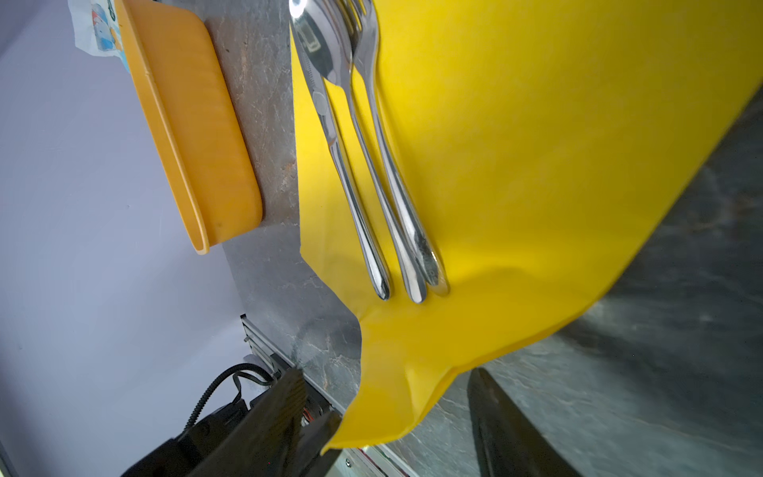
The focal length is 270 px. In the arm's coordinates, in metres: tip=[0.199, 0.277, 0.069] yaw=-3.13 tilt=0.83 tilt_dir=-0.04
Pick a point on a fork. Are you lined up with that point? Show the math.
Fork: at (411, 231)
Spot straight below the gripper: (462, 311)
Error right in the picture ≈ -0.032 m
Error up in the picture ≈ 0.028 m
Picture right, in the arm's axes = (cos(yaw), sin(yaw)) = (cos(-3.13), sin(-3.13)) = (-1.000, -0.012)
Picture up, in the arm's axes = (-sin(yaw), cos(yaw)) = (0.012, -1.000)
Move = error right * picture right + error up * picture up = -0.032 * (-1.000, -0.012) + 0.028 * (0.012, -1.000) = (0.032, -0.028) m
Target = tip + move = (0.199, 0.277) + (0.032, -0.028) = (0.231, 0.249) m
Distance to move = sqrt(0.032^2 + (-0.028)^2) = 0.043 m
Lined up (within 0.02 m)? 0.043 >= 0.02, so no
